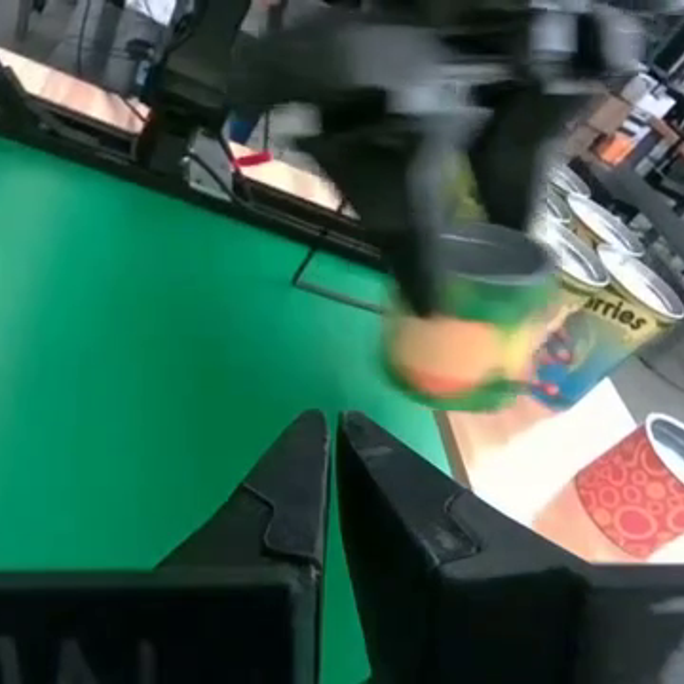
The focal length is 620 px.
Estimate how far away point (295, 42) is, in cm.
15.5
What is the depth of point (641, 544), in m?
0.352
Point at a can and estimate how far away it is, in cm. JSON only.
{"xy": [633, 310], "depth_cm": 37.9}
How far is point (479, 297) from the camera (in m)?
0.218
